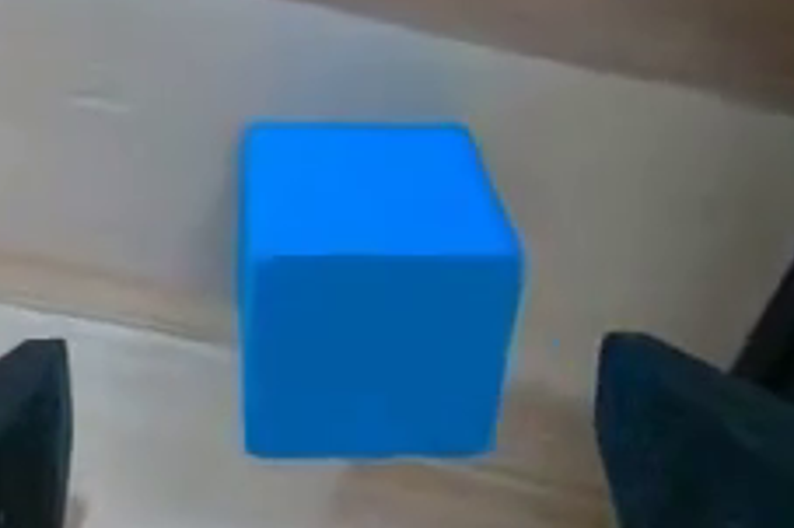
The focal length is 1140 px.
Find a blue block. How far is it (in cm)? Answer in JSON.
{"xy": [376, 232], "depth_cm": 12.4}
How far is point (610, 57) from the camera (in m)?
0.145
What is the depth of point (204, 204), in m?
0.153
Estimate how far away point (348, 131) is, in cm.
14.4
